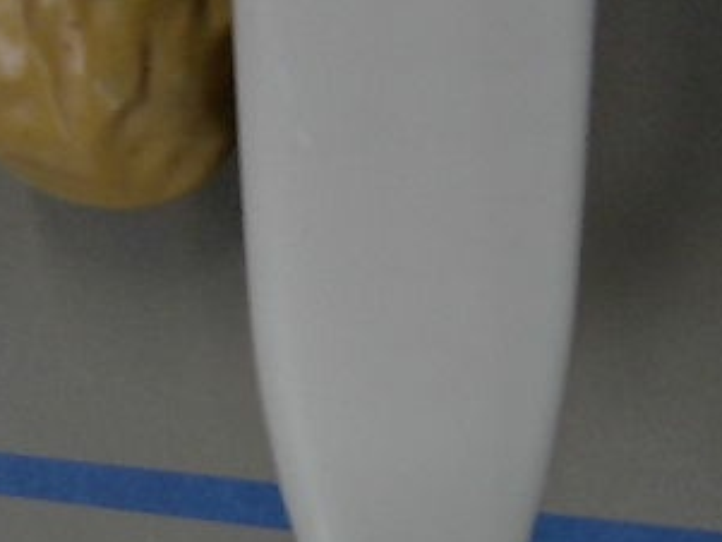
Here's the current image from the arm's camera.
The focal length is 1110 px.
> Between the surface at (x=440, y=288) and the surface at (x=514, y=75), what's the distance?
A) 0.038 meters B) 0.072 meters C) 0.020 meters
C) 0.020 meters
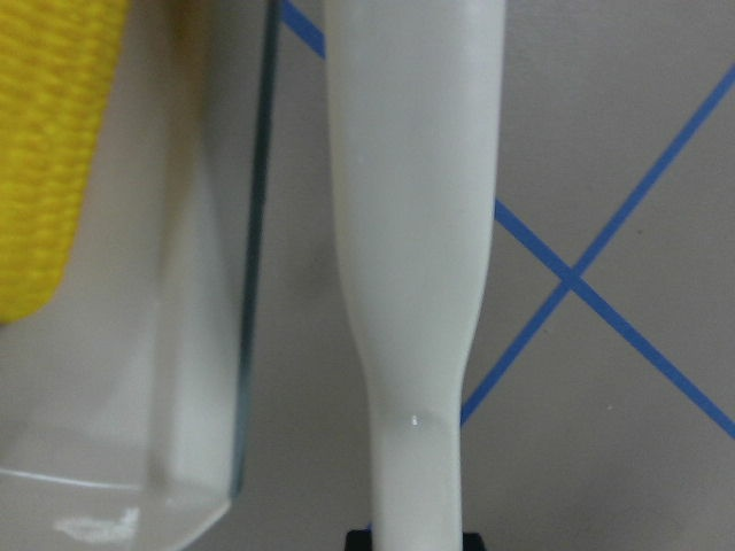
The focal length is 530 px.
> Between the surface at (x=427, y=137) and the surface at (x=578, y=424), what's the distance?
A) 0.164 meters B) 0.346 meters C) 0.078 meters
B) 0.346 meters
